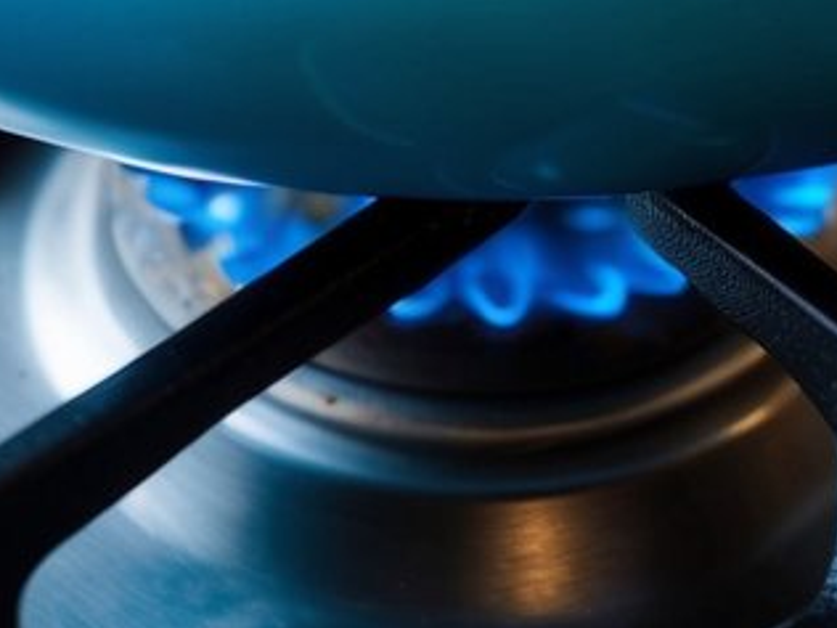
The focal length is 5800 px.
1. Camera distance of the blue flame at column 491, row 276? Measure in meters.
about 0.713 meters
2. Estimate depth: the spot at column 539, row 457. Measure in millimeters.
about 707 millimeters
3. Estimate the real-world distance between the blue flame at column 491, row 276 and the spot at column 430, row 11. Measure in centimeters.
about 11.1 centimeters
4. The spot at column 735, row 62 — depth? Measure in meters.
about 0.624 meters
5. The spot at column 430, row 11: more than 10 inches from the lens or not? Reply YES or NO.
YES
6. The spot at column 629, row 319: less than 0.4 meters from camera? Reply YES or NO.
NO
